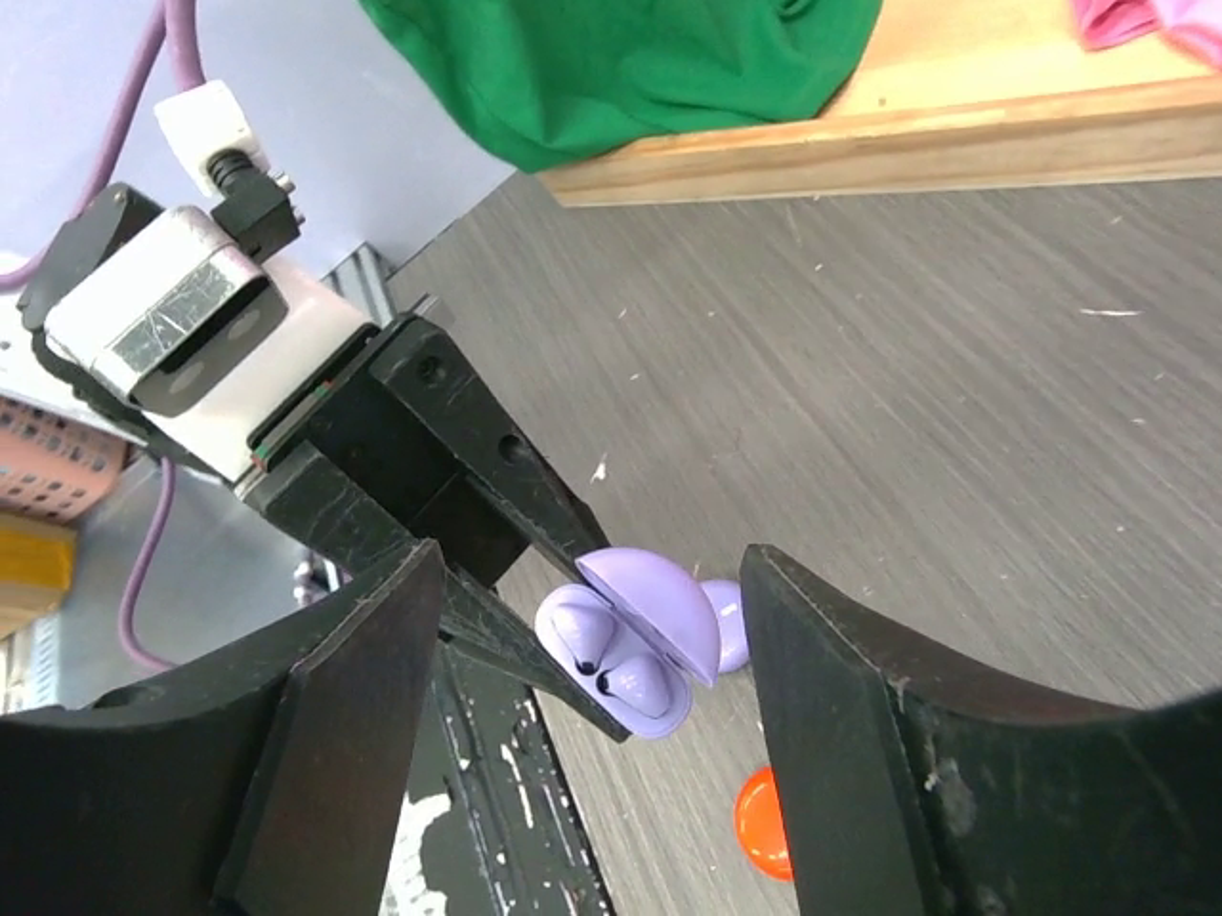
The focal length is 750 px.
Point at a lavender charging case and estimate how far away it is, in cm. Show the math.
Location: (638, 605)
Edges: (584, 690), (690, 574)
Apparent size = √((690 - 584)² + (690 - 574)²) = 157 px
True size ≈ 4.2 cm
Depth = focal length · true size / apparent size = 750 · 4.2 / 157 = 20.1 cm
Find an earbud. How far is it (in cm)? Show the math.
Location: (638, 682)
Edges: (615, 668), (671, 697)
Apparent size = √((671 - 615)² + (697 - 668)²) = 63 px
True size ≈ 1.6 cm
Depth = focal length · true size / apparent size = 750 · 1.6 / 63 = 19.0 cm
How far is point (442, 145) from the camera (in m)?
0.681
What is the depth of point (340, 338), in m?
0.212
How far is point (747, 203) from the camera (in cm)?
51.4
